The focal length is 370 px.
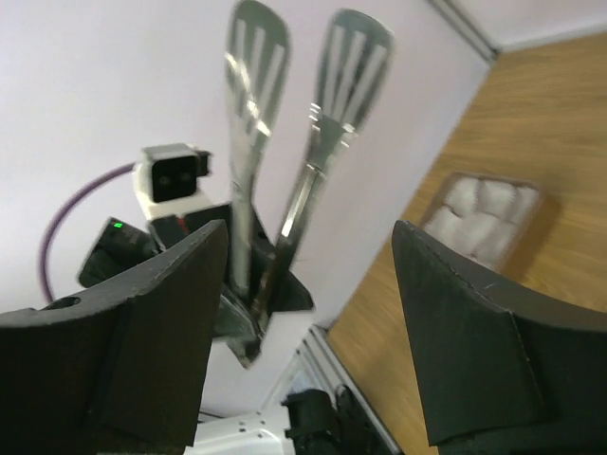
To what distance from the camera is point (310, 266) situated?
31.44 inches

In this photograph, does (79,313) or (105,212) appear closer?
(79,313)

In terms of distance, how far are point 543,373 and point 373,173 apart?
752mm

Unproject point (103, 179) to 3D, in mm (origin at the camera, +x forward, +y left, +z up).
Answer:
(629, 348, 86)

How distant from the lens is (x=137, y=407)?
80mm

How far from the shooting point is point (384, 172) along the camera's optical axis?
79.4cm

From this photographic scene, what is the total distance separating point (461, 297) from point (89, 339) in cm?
7.9

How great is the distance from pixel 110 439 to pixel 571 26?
0.82 metres

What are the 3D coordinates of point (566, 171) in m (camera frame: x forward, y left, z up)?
(0.537, -0.379, 0.086)

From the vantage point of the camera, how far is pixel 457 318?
0.290 feet

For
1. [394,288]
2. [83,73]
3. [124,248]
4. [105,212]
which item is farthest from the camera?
[394,288]

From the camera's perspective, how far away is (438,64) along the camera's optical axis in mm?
770

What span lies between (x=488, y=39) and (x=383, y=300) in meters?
0.58

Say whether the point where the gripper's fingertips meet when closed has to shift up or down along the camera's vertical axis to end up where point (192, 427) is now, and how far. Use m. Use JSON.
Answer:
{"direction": "down", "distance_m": 0.045}

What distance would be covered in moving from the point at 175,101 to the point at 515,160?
0.59 m

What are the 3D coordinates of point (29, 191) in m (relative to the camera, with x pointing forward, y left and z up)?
(0.597, 0.453, 0.062)

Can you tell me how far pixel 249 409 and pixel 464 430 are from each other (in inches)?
33.58

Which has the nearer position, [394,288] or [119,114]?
[119,114]

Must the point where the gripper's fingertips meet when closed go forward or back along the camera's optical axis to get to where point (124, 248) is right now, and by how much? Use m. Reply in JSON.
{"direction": "forward", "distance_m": 0.208}

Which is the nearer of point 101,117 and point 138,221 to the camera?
point 101,117

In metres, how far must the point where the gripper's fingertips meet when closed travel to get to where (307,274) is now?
0.66

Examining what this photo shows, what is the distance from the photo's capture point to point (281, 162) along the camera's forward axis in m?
0.73

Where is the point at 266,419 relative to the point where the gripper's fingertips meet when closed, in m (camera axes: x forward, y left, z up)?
(0.381, 0.058, -0.256)

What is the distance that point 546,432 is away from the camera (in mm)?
60

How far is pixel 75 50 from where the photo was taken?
0.57 meters

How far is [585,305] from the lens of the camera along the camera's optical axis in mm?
425

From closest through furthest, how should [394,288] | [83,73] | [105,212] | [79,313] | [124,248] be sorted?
[79,313] → [124,248] → [83,73] → [105,212] → [394,288]
